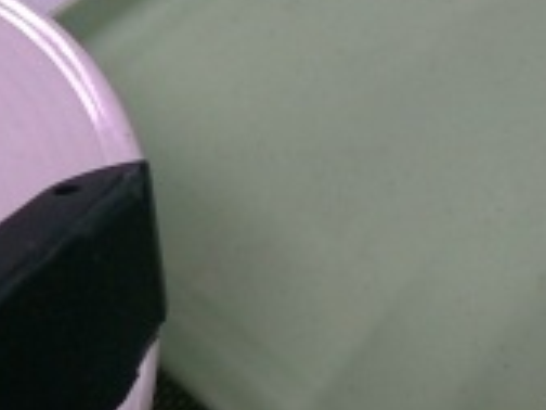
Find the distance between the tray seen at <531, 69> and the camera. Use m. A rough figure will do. Approximately 0.18 m.
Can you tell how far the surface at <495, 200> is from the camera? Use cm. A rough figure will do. Approximately 16 cm.
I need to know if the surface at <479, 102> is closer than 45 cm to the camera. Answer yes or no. Yes.
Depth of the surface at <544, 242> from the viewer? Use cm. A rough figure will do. Approximately 15 cm.
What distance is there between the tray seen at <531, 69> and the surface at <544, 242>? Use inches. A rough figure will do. Approximately 2 in.
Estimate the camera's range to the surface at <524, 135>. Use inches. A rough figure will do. Approximately 7 in.
